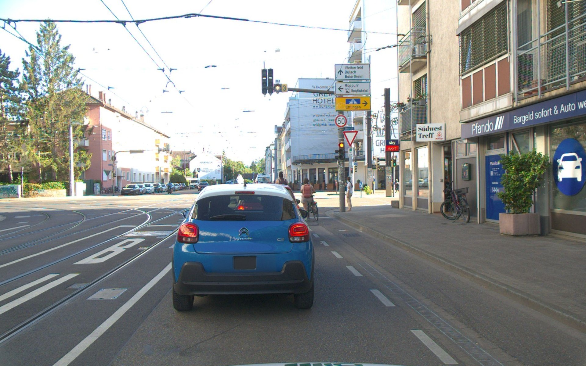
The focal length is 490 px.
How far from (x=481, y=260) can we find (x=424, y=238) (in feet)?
10.9

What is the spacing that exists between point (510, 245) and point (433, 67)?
33.9 ft

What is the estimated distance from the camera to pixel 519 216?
447 inches

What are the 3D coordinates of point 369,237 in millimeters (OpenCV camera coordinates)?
(1983, 1515, 13635)

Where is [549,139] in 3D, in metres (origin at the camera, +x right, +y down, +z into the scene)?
(5.88, -0.90, 11.49)

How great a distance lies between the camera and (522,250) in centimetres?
928

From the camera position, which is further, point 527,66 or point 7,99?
point 7,99

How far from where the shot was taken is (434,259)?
942 cm

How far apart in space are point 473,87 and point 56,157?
2320 inches

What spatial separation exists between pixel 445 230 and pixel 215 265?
9.24 meters

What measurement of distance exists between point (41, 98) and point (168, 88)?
47458 mm

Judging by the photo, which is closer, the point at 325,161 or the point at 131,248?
the point at 131,248

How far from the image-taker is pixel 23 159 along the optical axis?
67.0m

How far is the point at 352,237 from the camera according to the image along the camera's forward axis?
13.9m

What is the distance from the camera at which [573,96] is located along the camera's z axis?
31.9 ft

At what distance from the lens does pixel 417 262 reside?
9.23 m

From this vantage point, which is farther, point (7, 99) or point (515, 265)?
point (7, 99)

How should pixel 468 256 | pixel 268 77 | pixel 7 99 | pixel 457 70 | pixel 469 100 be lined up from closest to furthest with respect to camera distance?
pixel 468 256 → pixel 469 100 → pixel 457 70 → pixel 268 77 → pixel 7 99

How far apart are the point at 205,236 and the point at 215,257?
0.27 meters

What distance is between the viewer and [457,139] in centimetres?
1665

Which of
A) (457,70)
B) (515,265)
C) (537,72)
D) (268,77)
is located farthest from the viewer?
(268,77)

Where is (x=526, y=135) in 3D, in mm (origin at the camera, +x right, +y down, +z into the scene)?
(5860, -1081, 12599)

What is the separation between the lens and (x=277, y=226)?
565 centimetres
